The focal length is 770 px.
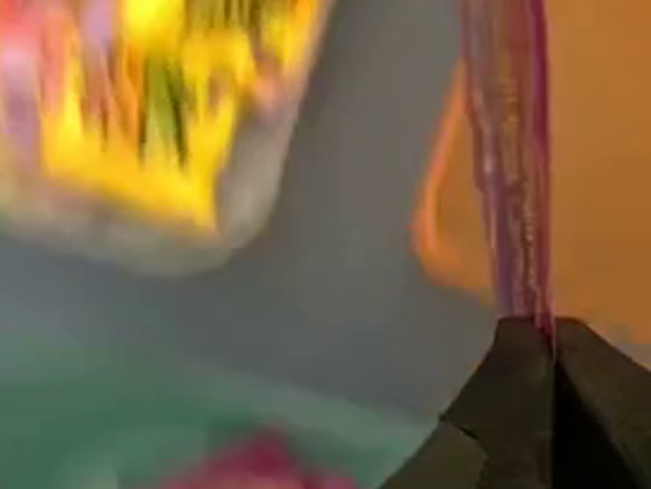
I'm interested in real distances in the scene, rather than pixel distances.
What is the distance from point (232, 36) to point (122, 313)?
0.095 m

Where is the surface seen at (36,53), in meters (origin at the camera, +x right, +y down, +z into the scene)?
(-0.080, -0.054, 0.235)

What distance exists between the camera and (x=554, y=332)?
0.094 metres

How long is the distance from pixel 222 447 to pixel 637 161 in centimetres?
18.1

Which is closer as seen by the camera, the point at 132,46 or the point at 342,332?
the point at 132,46

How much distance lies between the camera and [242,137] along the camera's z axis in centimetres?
25.4

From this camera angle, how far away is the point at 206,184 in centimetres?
24.4

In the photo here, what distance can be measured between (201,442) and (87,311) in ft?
0.181

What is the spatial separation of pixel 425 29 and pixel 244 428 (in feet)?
0.500

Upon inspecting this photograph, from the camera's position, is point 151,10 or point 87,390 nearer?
point 151,10

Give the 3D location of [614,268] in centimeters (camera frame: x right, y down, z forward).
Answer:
(10.8, 0.9, 27.6)

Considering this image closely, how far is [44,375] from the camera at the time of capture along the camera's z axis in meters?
0.258

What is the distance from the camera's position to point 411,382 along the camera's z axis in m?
0.268

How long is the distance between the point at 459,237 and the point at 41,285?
13.5 cm

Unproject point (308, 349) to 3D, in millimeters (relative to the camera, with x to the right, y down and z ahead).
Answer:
(-4, 35, 266)

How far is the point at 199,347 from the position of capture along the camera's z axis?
0.264m

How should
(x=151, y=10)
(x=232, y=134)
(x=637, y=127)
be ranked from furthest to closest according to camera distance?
1. (x=637, y=127)
2. (x=232, y=134)
3. (x=151, y=10)

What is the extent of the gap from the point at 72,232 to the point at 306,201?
74 millimetres

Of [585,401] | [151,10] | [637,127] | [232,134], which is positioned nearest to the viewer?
[585,401]

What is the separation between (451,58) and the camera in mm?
279

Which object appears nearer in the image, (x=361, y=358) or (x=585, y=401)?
(x=585, y=401)

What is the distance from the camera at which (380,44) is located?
0.278 m

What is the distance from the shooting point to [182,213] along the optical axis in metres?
0.237
